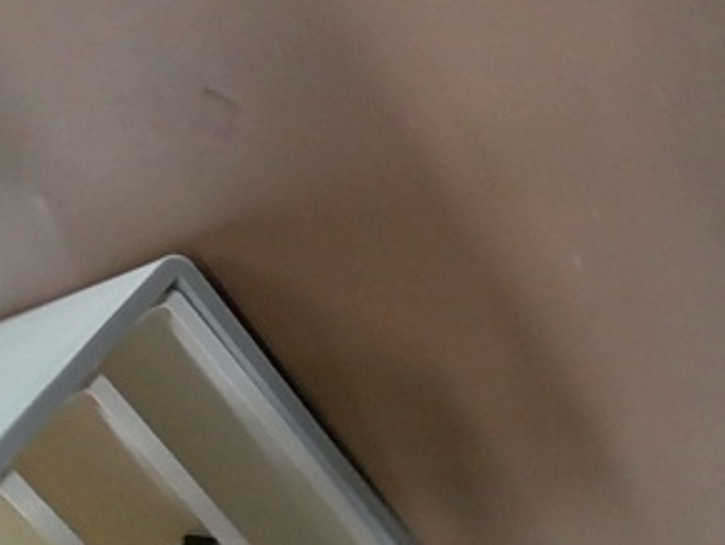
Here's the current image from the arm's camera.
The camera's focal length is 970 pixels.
Which one's nearer, the cabinet near (x=61, y=351) or point (x=606, y=271)?
point (x=606, y=271)
Range to point (x=448, y=156) in centimeters? Number only.
40
In this picture, how far from the camera is point (x=23, y=121) in centimeters? Number only.
54
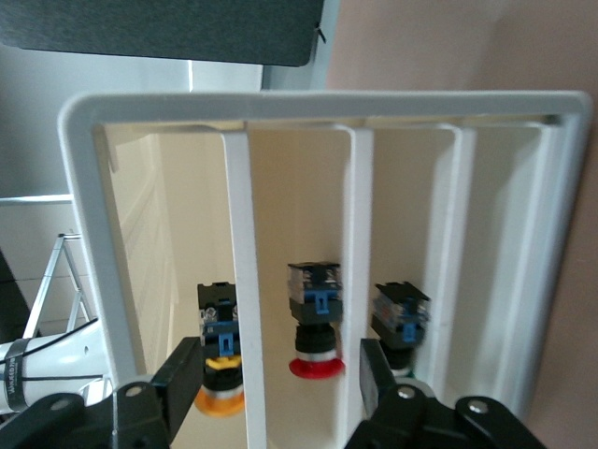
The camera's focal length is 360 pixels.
Range to the button near (x=220, y=398) in centimeters? Number only.
24
In this picture, how far from the camera is point (x=549, y=205) in centimeters? Number only.
24
